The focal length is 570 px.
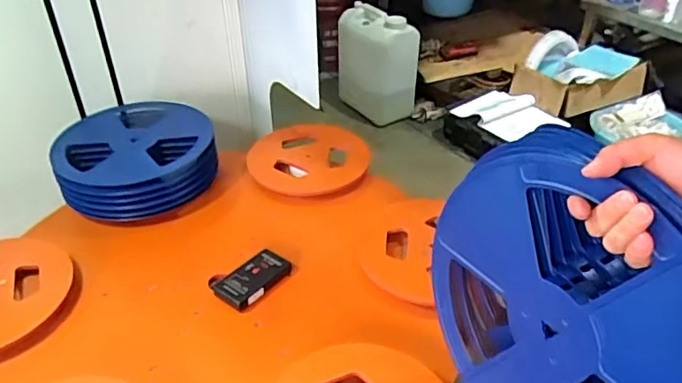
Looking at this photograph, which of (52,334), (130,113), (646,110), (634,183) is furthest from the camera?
(646,110)

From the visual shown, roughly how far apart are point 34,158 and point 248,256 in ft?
1.724

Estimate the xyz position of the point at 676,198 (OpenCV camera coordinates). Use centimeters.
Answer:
(24.4, 0.5, 41.8)

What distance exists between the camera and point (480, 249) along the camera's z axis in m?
0.580

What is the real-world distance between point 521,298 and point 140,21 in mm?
1022

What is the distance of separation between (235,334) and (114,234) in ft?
1.130

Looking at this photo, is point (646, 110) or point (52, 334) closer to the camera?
point (52, 334)

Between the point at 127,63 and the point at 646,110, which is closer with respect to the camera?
the point at 127,63

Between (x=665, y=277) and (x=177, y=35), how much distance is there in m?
1.116

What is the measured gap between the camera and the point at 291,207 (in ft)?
3.749

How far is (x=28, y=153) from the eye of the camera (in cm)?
118.8

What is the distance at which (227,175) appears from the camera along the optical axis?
1.205 meters

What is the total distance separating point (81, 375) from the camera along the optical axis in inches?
31.94

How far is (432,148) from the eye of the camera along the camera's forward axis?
2.124 metres

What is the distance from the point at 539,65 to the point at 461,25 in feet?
1.517

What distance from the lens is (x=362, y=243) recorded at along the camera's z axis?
1.063 metres

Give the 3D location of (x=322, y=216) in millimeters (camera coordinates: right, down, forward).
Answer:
(-35, 49, 1119)

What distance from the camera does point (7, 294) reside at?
3.000 feet

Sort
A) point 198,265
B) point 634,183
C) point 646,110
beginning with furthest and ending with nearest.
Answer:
point 646,110 → point 198,265 → point 634,183

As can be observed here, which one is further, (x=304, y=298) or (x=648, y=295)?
(x=304, y=298)

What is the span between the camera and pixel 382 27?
2031 millimetres

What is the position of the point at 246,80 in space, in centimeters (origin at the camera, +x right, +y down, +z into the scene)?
(-22.5, -26.5, 136.9)

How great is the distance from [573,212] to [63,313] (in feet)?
2.636
